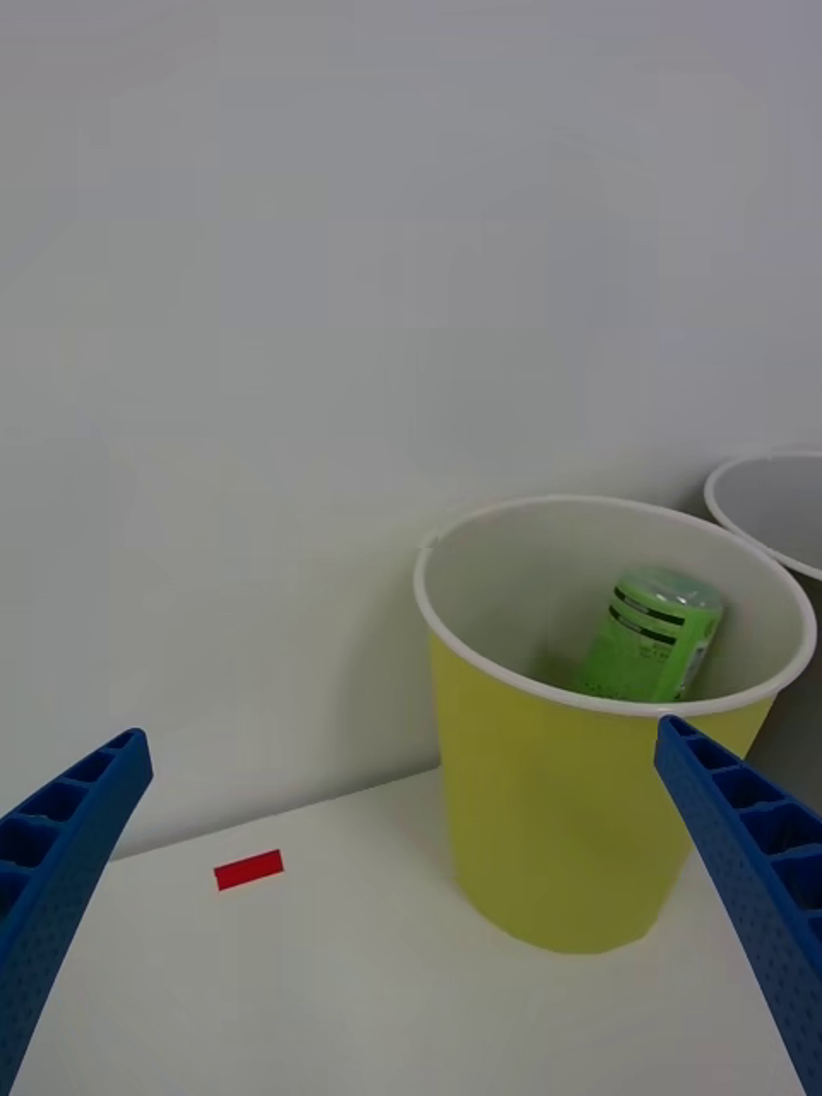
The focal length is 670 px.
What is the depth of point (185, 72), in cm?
29.5
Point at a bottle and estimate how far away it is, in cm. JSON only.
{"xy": [651, 634], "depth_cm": 40.7}
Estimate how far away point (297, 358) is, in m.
0.37
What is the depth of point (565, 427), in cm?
44.9
